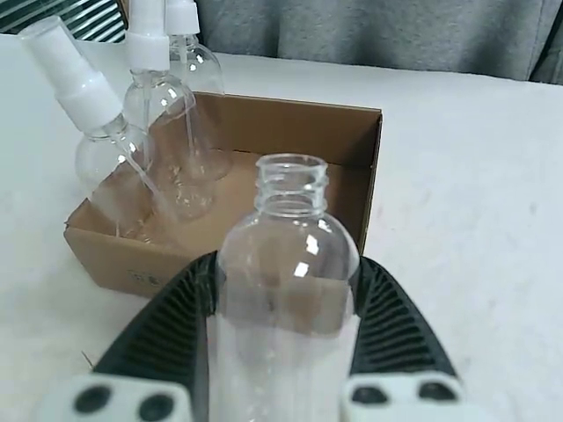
Prompt: How far does the spot at x=422, y=301 sit from the spot at x=86, y=154?
[a] 5.8cm [b] 10.6cm [c] 19.2cm [d] 34.9cm
Response: c

Prompt: How far is the spot at x=243, y=164 away from the spot at x=30, y=301?
[a] 24.4cm [b] 8.1cm [c] 16.9cm [d] 11.7cm
Response: c

Prompt: In terms of distance from the camera, does the spot at x=27, y=58 exceed the spot at x=321, y=105?
[a] No [b] Yes
Response: b

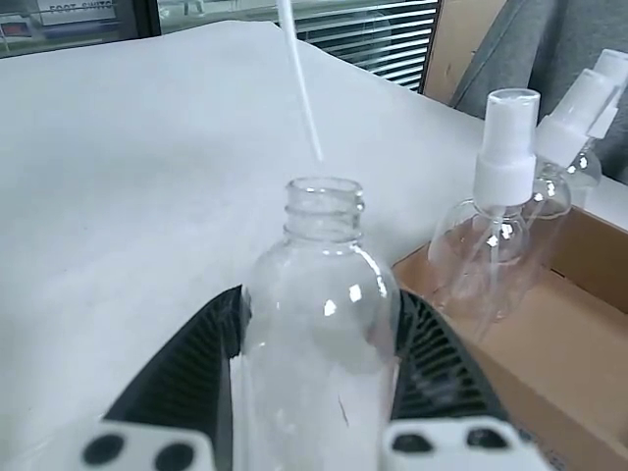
Prompt: How far does the cardboard box seen at x=559, y=333 sit from the spot at x=148, y=281?
[a] 103.3cm [b] 24.9cm [c] 12.2cm [d] 50.7cm
Response: b

Prompt: How far is the spot at x=542, y=44 away from the spot at x=516, y=38? Use cm.
Response: 2.6cm.

Prompt: In terms of distance from the camera, does the cardboard box seen at x=559, y=333 exceed the spot at x=112, y=61?
[a] Yes [b] No
Response: b

